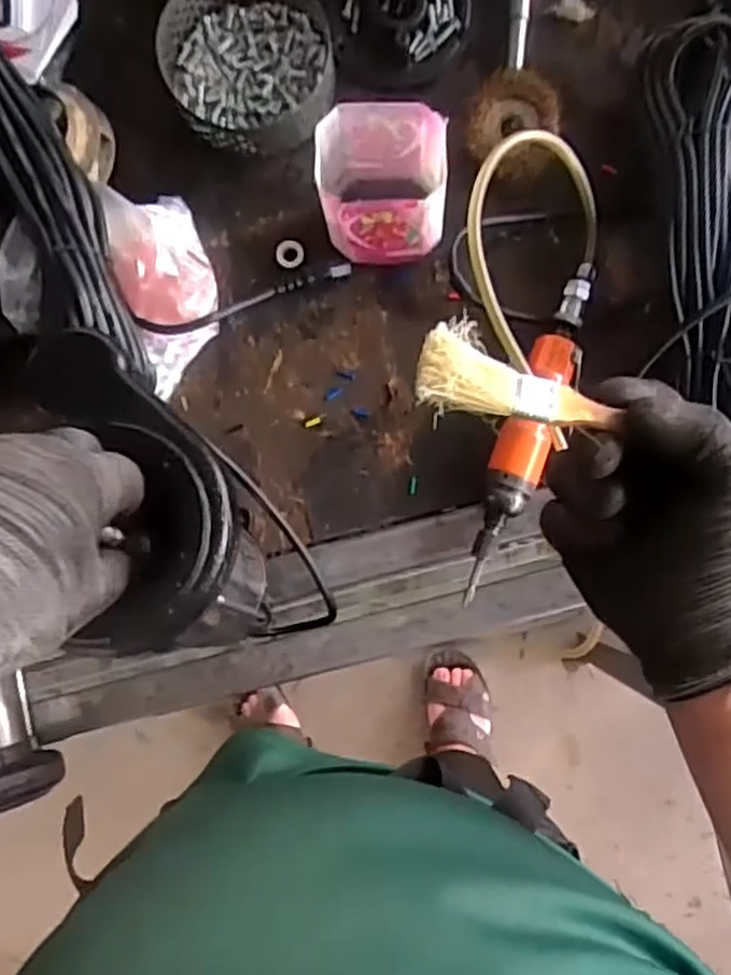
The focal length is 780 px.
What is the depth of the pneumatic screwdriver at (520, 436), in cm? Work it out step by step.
Edges: (585, 263), (470, 602)
Physical size across the view ~ 28.1 cm
Apparent size = sqrt((585 - 470)**2 + (602 - 263)**2) = 358 px
Depth = focal length * physical size / apparent size = 780 * 28.1 / 358 = 61.2 cm
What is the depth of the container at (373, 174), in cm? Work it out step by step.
Edges: (380, 102), (380, 266)
Physical size across the view ~ 12.5 cm
Apparent size = 266 - 102 = 164 px
Depth = focal length * physical size / apparent size = 780 * 12.5 / 164 = 59.5 cm
